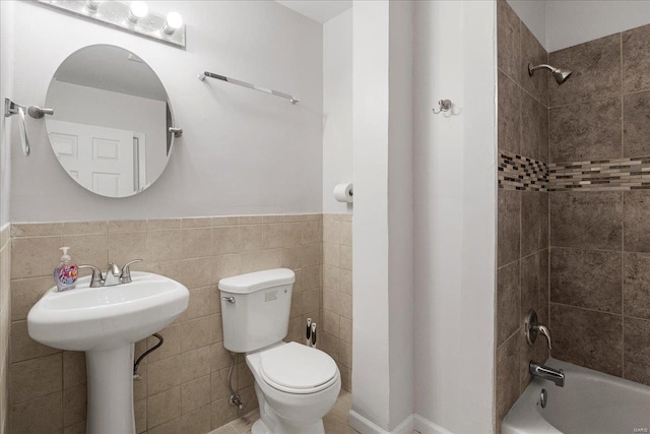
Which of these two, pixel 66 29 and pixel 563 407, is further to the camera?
pixel 563 407

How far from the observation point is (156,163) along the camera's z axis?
5.35ft

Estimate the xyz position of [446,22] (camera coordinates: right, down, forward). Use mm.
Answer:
(571, -913, 1555)

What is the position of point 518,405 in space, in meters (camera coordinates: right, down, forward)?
(0.92, 0.89, 1.56)

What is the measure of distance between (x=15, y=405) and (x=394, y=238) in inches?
66.9

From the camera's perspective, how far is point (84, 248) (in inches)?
56.2

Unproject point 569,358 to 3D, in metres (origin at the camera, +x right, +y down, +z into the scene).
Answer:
(1.43, 0.83, 1.93)

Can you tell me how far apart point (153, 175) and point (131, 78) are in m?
0.46

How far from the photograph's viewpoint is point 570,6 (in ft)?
6.21

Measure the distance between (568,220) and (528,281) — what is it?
514 millimetres

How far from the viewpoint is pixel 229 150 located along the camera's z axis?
6.27 ft

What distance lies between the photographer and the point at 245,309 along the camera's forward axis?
1.76 m

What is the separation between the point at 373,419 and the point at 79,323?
54.5 inches

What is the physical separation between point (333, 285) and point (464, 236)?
104cm

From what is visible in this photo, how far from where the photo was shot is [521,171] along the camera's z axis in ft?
5.39

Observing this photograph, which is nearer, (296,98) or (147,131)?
(147,131)

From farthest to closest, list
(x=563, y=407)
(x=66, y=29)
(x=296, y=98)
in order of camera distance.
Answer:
(x=296, y=98)
(x=563, y=407)
(x=66, y=29)

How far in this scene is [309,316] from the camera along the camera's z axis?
227 centimetres

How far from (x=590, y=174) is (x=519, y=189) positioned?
0.58 meters

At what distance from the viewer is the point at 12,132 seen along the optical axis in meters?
1.29

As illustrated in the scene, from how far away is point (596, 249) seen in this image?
183cm

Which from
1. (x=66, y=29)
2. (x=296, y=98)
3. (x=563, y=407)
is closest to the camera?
(x=66, y=29)

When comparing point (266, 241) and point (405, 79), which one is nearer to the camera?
point (405, 79)
